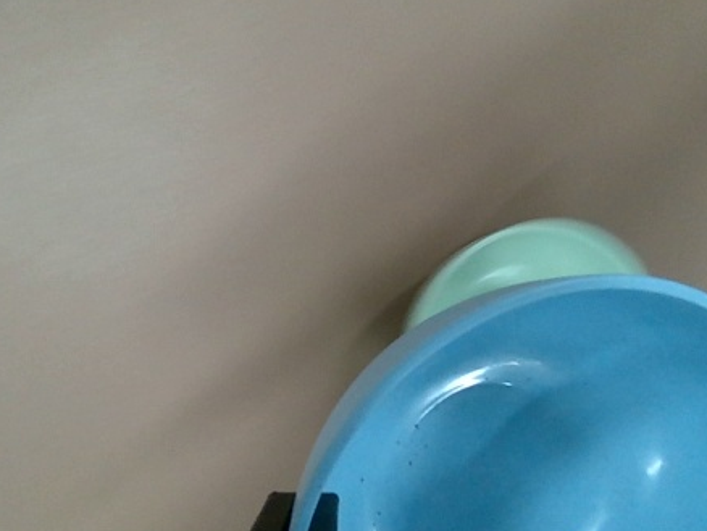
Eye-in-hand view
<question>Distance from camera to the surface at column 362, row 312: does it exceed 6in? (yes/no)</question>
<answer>Yes</answer>
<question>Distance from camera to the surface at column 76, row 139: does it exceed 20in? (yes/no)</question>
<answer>No</answer>
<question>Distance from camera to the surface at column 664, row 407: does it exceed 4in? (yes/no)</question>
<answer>Yes</answer>
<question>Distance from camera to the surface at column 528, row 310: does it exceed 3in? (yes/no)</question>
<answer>Yes</answer>
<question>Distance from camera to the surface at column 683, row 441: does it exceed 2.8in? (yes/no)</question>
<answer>Yes</answer>
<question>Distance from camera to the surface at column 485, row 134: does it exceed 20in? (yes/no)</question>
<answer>No</answer>
